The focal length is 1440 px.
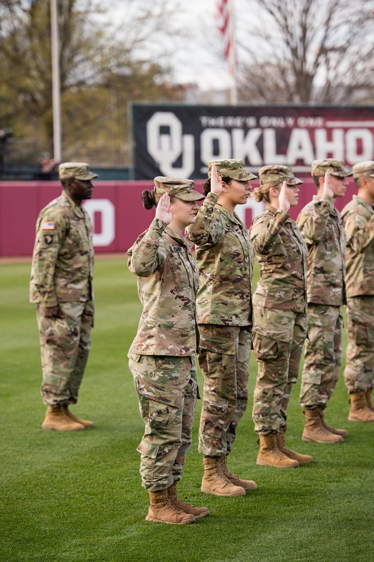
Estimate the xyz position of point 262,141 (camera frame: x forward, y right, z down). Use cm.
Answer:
(4272, 225, -415)

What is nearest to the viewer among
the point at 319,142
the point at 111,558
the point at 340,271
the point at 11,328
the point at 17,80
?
the point at 111,558

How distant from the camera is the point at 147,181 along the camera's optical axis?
39969 mm

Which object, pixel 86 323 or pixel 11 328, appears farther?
pixel 11 328

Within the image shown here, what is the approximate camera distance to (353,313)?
13672 millimetres

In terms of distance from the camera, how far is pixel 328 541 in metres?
8.40

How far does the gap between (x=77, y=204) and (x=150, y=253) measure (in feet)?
17.2

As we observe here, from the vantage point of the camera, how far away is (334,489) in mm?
10023

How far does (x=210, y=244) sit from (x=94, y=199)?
27025mm

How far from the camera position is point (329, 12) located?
6378 cm

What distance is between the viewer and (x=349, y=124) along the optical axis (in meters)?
43.7

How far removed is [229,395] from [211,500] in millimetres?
723

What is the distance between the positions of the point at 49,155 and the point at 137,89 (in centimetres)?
914

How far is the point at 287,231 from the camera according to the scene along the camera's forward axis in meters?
11.1

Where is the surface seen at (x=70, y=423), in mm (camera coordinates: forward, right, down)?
(13102, -1060, 1299)

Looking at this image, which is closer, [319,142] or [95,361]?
[95,361]

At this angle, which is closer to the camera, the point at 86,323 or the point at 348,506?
the point at 348,506

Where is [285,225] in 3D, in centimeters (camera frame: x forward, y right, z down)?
(1116, 76, -43)

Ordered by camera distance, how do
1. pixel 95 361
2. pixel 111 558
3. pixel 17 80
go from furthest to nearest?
pixel 17 80 > pixel 95 361 > pixel 111 558

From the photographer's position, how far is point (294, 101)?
67687 mm

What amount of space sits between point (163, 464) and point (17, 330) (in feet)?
44.1

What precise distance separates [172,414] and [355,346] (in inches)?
210

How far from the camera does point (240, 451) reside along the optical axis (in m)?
11.7
